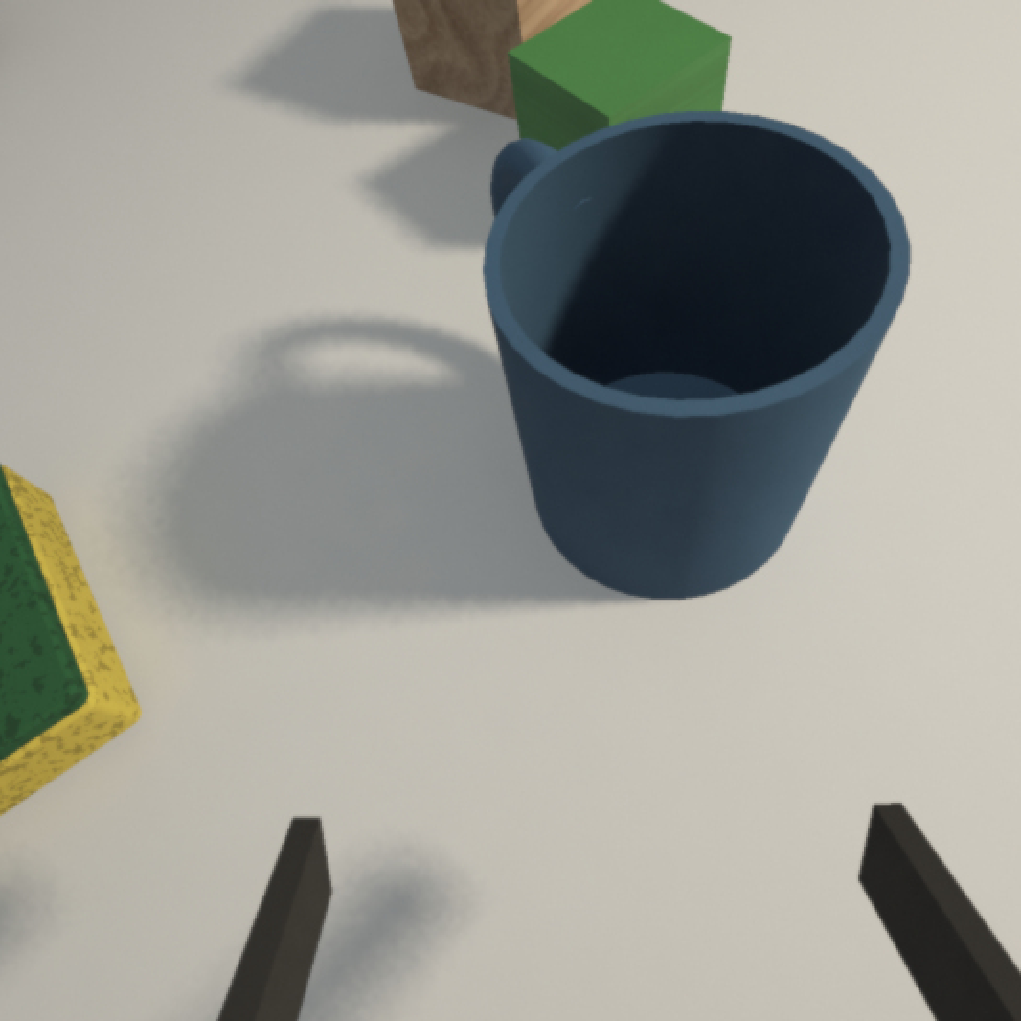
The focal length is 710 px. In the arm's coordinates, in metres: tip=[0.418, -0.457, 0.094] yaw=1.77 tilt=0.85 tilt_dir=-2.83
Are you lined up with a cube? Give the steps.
Cube: pixel (615, 69)
Going straight down, the gripper lands at: (604, 853)
Gap right in the image: about 0.020 m
Gap up in the image: about 0.200 m
Image right, in the arm's axes = (cos(yaw), sin(yaw)) = (cos(1.77), sin(1.77)) = (-0.198, 0.980)
Image up, in the arm's axes = (-sin(yaw), cos(yaw)) = (-0.980, -0.198)
Move = gap right * image right + gap up * image up = 0.020 * (-0.198, 0.980) + 0.200 * (-0.980, -0.198) = (-0.200, -0.020) m
Goal = tip + move = (0.418, -0.457) + (-0.200, -0.020) = (0.218, -0.477) m
Distance to move = sqrt((-0.200)^2 + (-0.020)^2) = 0.201 m
Lined up (within 0.02 m)? 0.201 >= 0.02, so no
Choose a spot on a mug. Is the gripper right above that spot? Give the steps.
Mug: pixel (684, 311)
Going straight down, the gripper lands at: (604, 853)
Gap right in the image: about 0.031 m
Gap up in the image: about 0.123 m
Image right, in the arm's axes = (cos(yaw), sin(yaw)) = (cos(1.77), sin(1.77)) = (-0.198, 0.980)
Image up, in the arm's axes = (-sin(yaw), cos(yaw)) = (-0.980, -0.198)
Move = gap right * image right + gap up * image up = 0.031 * (-0.198, 0.980) + 0.123 * (-0.980, -0.198) = (-0.127, 0.006) m
Goal = tip + move = (0.418, -0.457) + (-0.127, 0.006) = (0.291, -0.451) m
Distance to move = sqrt((-0.127)^2 + 0.006^2) = 0.127 m
Lined up (within 0.02 m)? 0.127 >= 0.02, so no
